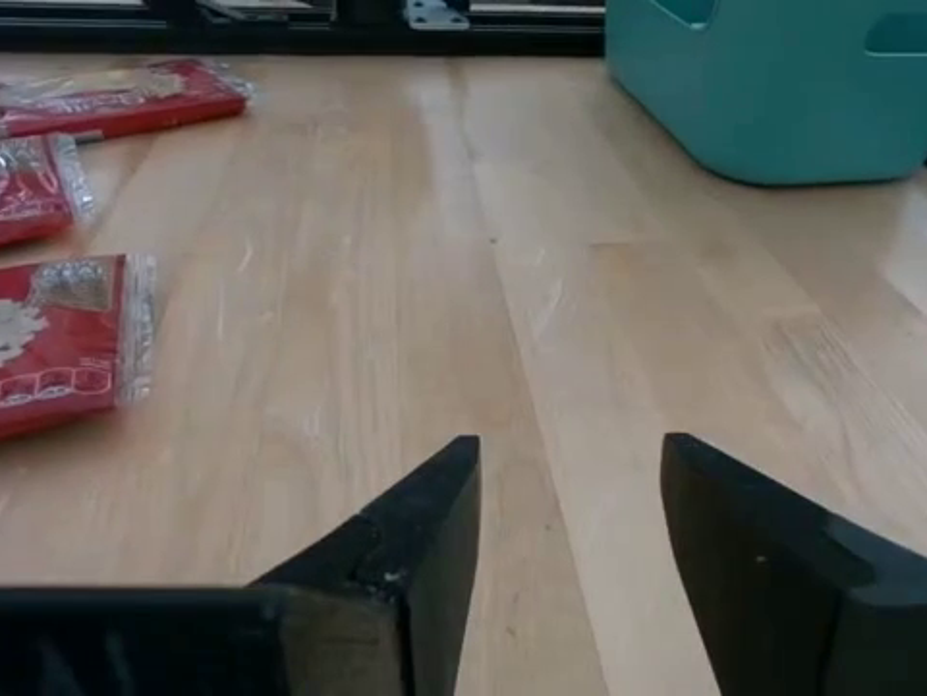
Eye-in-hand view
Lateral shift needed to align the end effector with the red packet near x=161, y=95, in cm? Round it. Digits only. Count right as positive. -23
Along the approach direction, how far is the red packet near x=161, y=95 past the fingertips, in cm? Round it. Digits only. 33
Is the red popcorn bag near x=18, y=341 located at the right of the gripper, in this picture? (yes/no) No.
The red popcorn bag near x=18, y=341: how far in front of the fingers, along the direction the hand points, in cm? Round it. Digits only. 10
